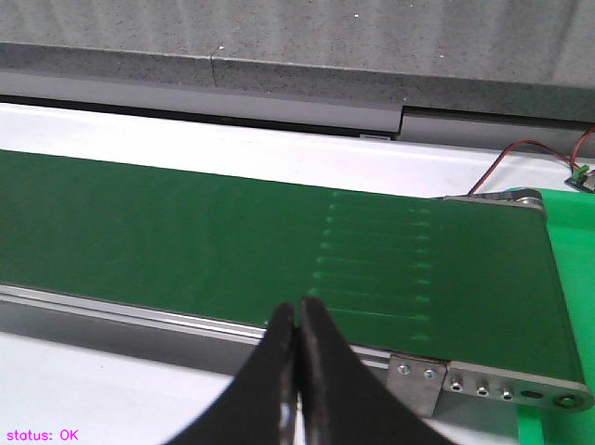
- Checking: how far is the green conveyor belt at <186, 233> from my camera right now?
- It's about 0.366 metres away.
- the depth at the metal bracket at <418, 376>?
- Maybe 0.286 metres.
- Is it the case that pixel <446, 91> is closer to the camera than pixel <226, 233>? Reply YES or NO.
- NO
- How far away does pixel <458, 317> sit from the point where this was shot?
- I'd estimate 0.299 metres.
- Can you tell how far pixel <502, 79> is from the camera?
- Somewhere near 0.480 metres.
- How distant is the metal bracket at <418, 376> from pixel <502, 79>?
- roughly 0.338 metres
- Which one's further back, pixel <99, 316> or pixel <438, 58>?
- I think pixel <438, 58>.
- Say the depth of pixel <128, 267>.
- Estimated at 0.341 metres.
